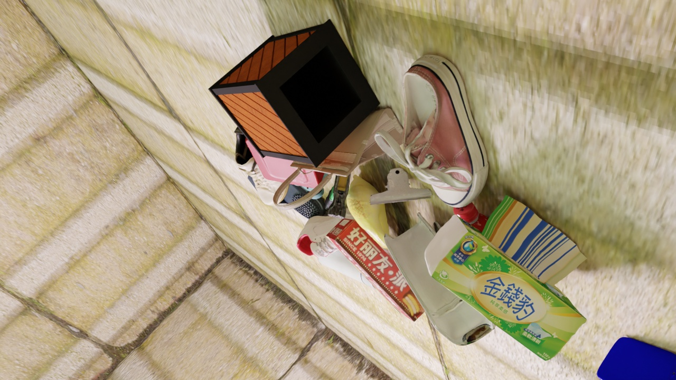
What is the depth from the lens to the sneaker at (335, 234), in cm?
112.3
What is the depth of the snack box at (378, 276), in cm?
100.1
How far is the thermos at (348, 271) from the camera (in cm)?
118.2
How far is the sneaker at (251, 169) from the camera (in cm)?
107.3
